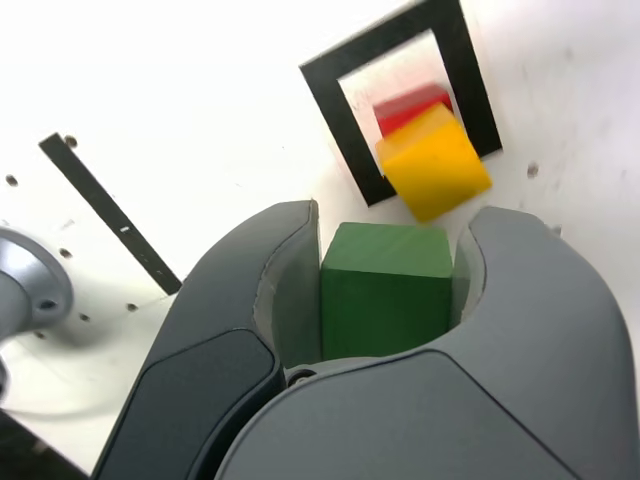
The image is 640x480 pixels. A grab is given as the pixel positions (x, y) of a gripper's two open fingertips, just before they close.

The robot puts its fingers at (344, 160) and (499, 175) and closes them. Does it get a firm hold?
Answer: Yes

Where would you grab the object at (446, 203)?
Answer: [[366, 178], [483, 126]]

